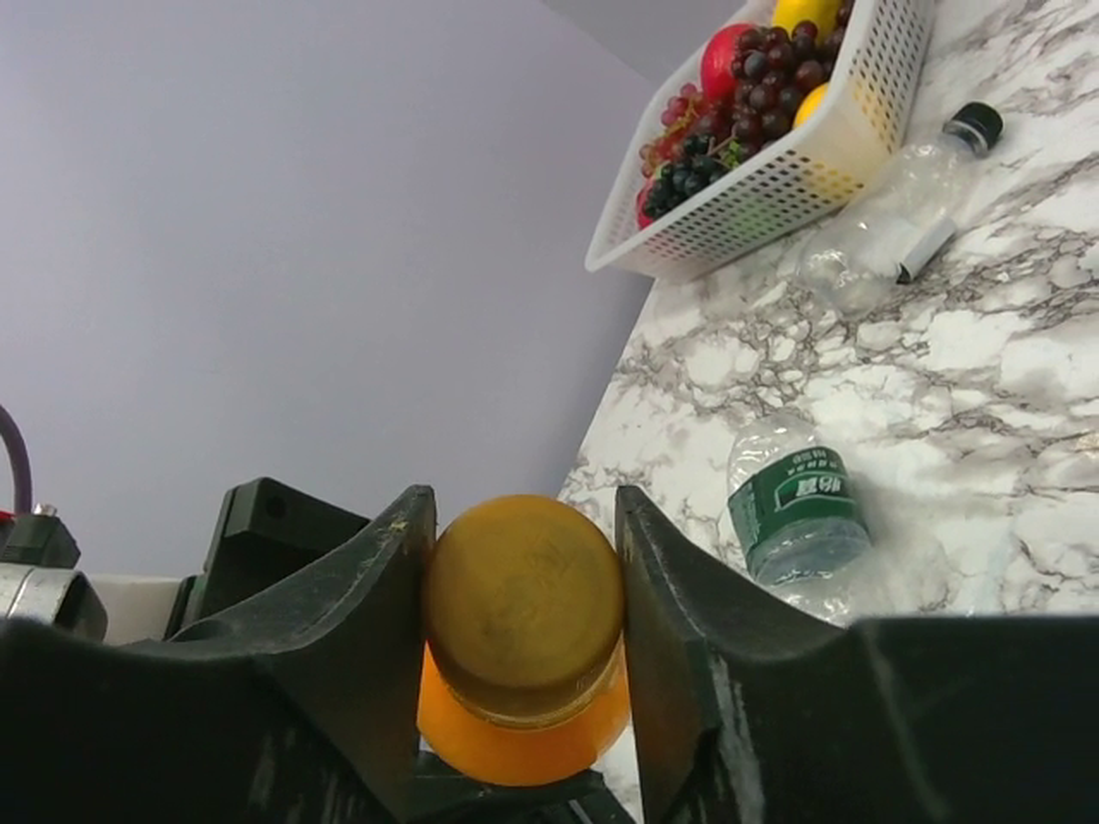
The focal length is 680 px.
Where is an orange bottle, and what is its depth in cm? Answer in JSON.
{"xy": [524, 696], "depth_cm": 11.5}
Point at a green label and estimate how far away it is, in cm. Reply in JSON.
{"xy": [807, 484], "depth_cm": 38.5}
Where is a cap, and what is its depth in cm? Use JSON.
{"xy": [979, 124], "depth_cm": 42.5}
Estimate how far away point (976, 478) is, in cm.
34.7
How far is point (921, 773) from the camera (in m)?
0.035
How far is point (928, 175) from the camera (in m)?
0.465
